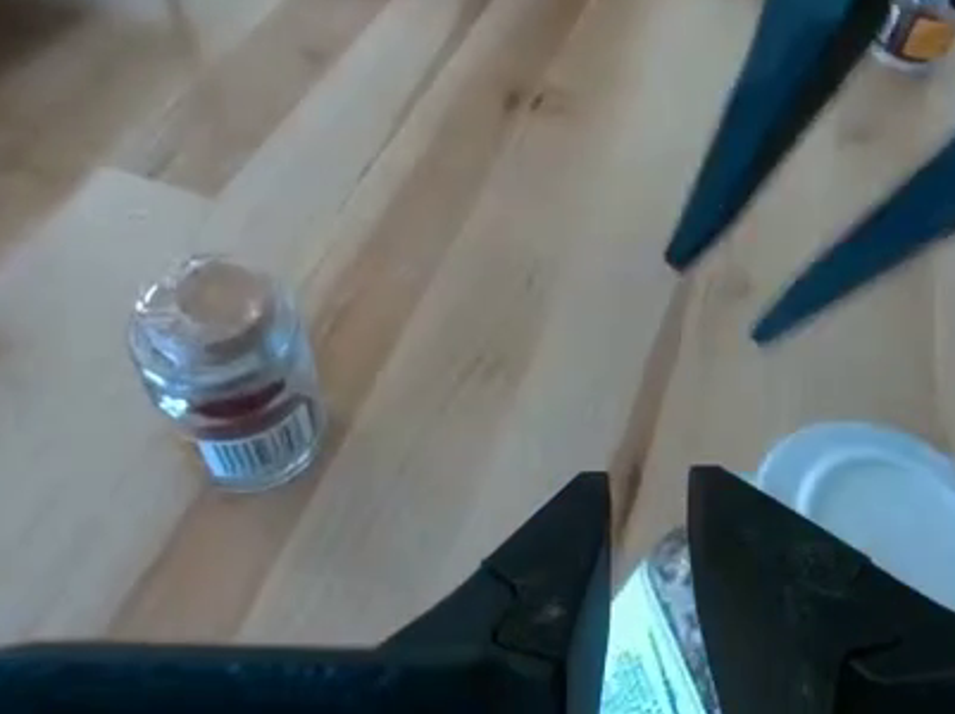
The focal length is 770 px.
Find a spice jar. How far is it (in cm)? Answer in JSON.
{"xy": [220, 346], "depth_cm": 17.3}
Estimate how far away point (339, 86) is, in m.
0.33
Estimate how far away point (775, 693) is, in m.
0.07
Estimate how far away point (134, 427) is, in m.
0.22
